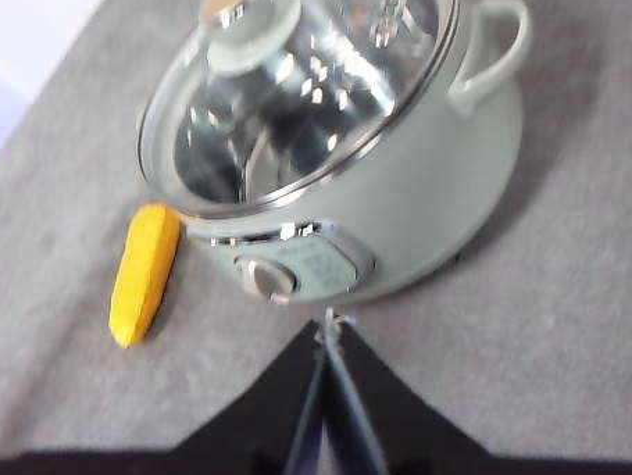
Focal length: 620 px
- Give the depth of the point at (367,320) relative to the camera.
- 43.3cm
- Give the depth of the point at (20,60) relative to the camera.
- 120.1cm
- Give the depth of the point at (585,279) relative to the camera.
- 36.4cm
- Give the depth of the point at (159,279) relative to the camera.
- 54.8cm
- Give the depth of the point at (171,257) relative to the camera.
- 57.0cm
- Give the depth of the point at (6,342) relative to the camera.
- 66.0cm
